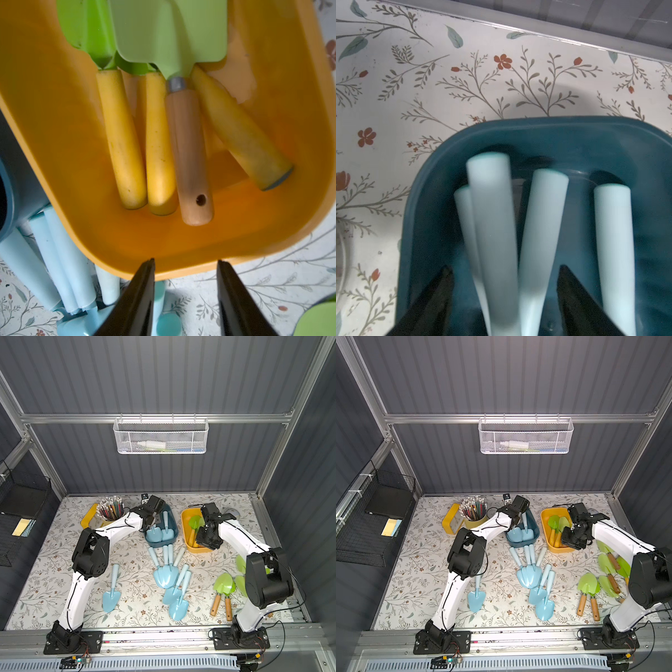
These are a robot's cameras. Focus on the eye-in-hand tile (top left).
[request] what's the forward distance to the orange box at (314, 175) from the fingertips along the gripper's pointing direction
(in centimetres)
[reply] approximately 2.1 centimetres
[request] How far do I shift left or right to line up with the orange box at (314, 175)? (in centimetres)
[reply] right 6.3 centimetres
